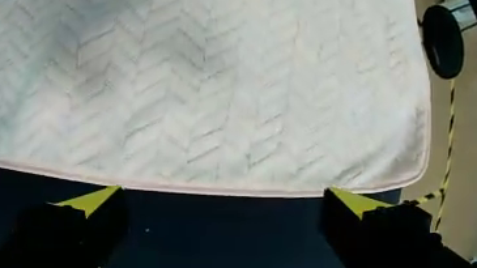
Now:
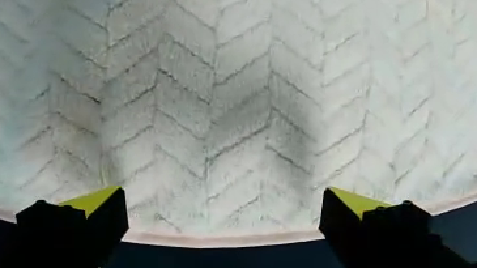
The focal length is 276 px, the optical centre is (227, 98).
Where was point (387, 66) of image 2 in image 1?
[248, 91]
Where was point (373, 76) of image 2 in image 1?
[235, 97]
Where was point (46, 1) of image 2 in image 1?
[39, 32]
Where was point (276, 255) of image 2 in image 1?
[166, 204]
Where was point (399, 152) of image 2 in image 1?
[253, 148]
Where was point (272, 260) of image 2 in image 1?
[164, 207]
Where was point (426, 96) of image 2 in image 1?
[281, 113]
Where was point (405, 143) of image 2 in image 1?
[259, 143]
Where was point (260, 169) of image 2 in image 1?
[156, 146]
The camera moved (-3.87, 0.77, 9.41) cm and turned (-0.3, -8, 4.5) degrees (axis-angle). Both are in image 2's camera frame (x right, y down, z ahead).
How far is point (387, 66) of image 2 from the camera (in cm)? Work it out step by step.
Match in image 1: (248, 91)
Lens distortion: too large to triangulate
Depth by eye ≈ 13.3 cm
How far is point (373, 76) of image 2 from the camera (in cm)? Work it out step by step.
Match in image 1: (235, 97)
Lens distortion: too large to triangulate
Depth by eye ≈ 13.1 cm
